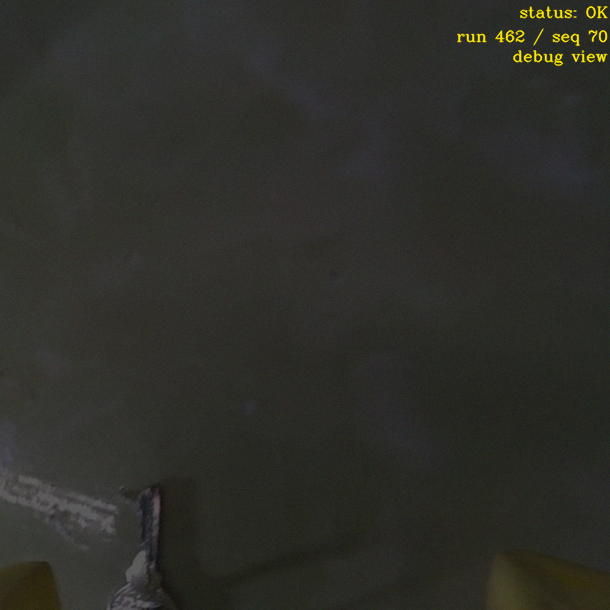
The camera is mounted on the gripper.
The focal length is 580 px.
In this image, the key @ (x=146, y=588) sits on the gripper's left.
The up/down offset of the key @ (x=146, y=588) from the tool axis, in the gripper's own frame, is 0.024 metres down.
